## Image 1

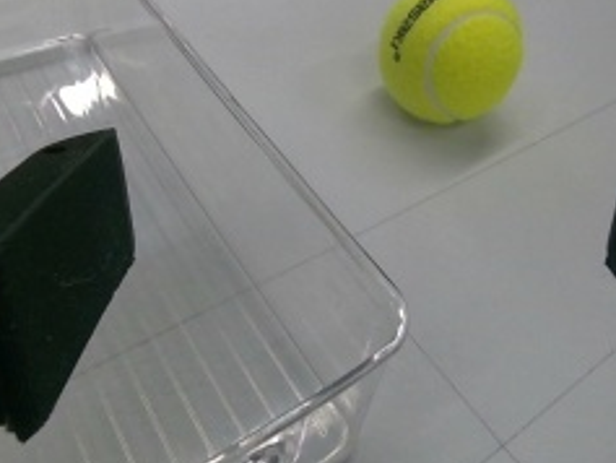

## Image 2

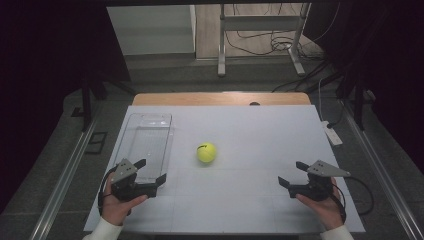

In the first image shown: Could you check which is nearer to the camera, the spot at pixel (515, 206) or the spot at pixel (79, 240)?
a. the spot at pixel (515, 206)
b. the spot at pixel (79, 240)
b
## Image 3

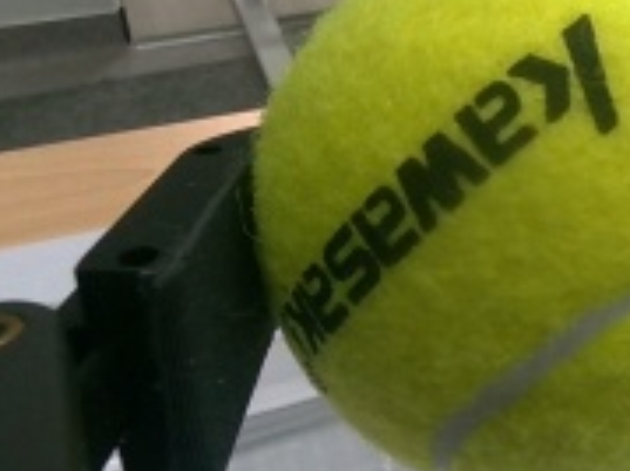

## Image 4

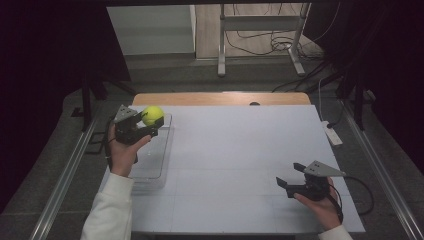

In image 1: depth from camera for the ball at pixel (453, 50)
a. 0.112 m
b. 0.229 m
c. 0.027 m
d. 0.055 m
b
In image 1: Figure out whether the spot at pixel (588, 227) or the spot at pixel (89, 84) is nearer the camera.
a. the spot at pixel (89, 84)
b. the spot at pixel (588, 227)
b
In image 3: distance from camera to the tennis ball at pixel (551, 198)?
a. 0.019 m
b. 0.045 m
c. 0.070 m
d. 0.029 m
c
